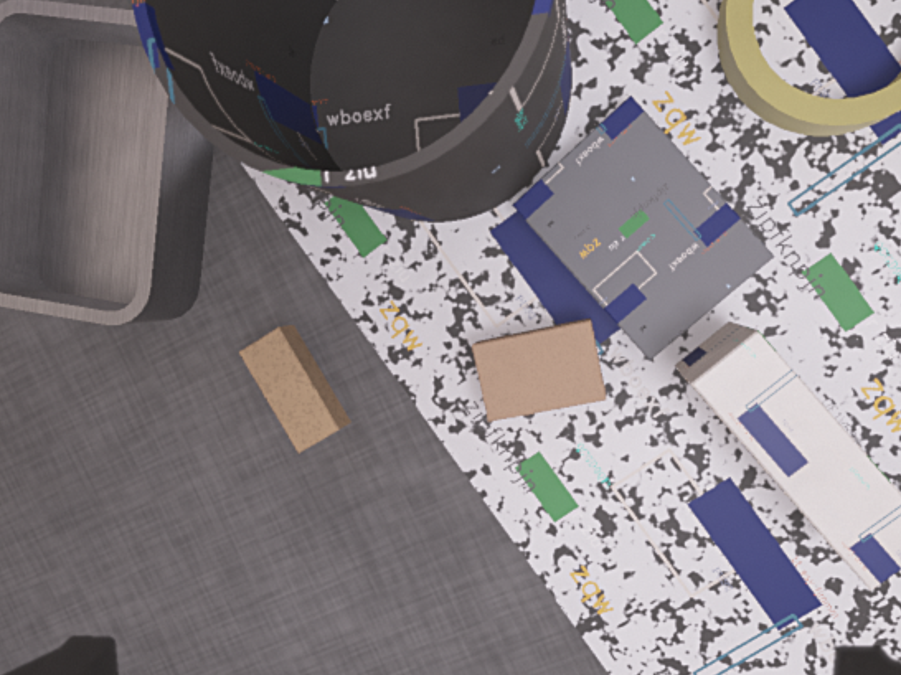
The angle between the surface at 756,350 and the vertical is 90 deg.
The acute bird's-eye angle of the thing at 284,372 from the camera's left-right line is 59 deg.
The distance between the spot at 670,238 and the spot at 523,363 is 9 centimetres.
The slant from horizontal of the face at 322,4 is 89 deg.
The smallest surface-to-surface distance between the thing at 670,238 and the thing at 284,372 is 13 centimetres.
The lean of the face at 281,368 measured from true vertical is 90 deg.
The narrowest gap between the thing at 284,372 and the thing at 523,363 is 8 centimetres.
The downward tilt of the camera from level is 78 deg.
